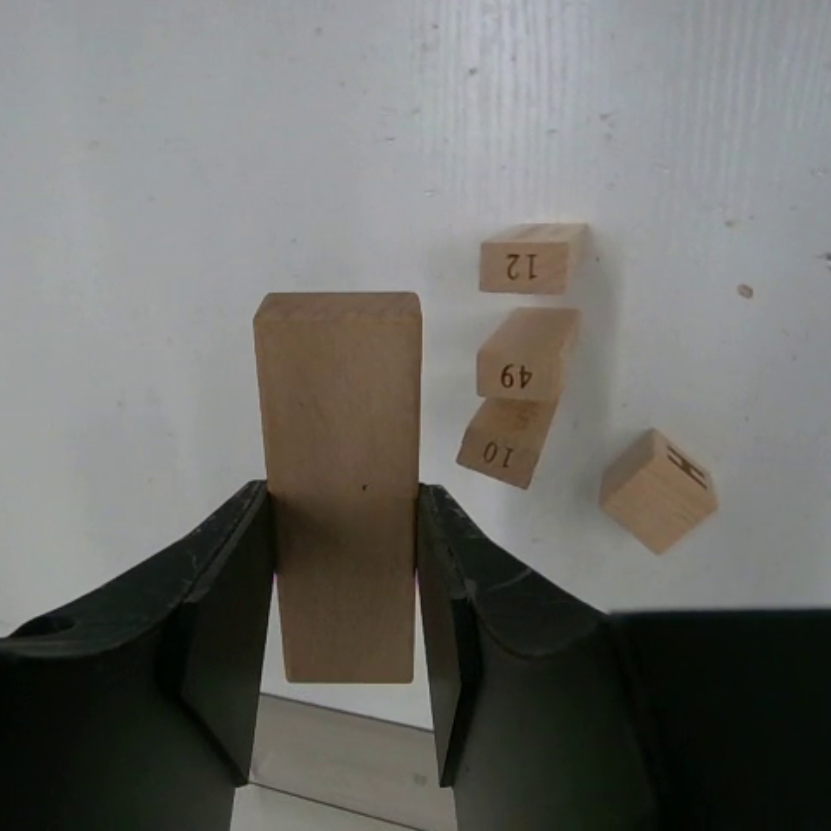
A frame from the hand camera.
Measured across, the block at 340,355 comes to 2.9 centimeters.
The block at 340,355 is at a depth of 12.2 centimeters.
